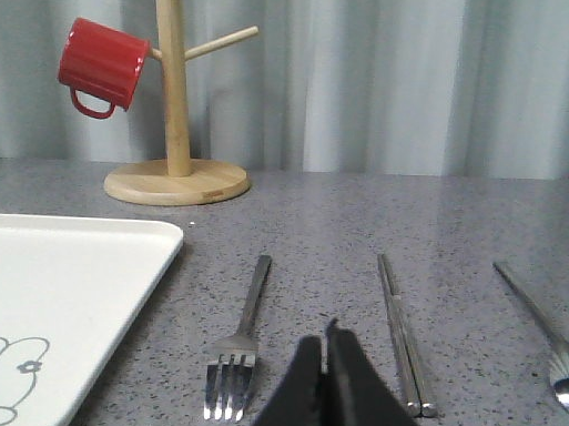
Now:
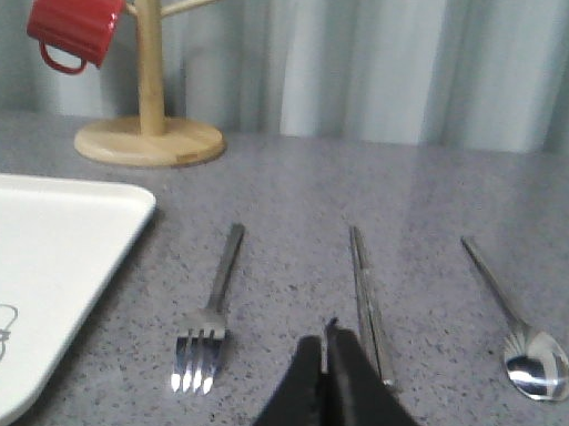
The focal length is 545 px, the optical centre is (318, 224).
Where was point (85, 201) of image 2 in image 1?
[115, 238]
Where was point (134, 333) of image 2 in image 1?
[165, 362]
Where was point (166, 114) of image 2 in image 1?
[192, 156]
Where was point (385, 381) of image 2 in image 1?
[425, 403]
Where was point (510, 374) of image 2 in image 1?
[559, 397]
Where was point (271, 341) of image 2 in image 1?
hidden
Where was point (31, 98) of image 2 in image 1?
[62, 146]
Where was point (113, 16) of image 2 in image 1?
[139, 59]
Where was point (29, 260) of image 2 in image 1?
[59, 294]
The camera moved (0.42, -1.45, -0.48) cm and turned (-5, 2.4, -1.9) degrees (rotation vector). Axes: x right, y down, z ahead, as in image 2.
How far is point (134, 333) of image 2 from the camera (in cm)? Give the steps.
Match in image 1: (165, 362)
Lens distortion: small
Corrected for the turn = (165, 362) rotated by (5, -2.4, 1.9) degrees = (139, 308)
Parallax in y = 308 - 333 = -25 px
Pixels from centre = 308 - 224 = 84 px
Depth = (focal length × move down - pixels from centre × move ahead) / parallax = (545 × (-1.45) - 84 × (-0.48)) / (-25) = (-790.25 - (-40.32)) / (-25) = -749.93 / (-25) = 30.0 cm
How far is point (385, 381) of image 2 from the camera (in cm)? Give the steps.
Match in image 1: (425, 403)
Lens distortion: small
Corrected for the turn = (425, 403) rotated by (5, -2.4, 1.9) degrees = (394, 354)
Parallax in y = 354 - 381 = -27 px
Pixels from centre = 354 - 224 = 130 px
Depth = (focal length × move down - pixels from centre × move ahead) / parallax = (545 × (-1.45) - 130 × (-0.48)) / (-27) = (-790.25 - (-62.4)) / (-27) = -727.85 / (-27) = 27.0 cm
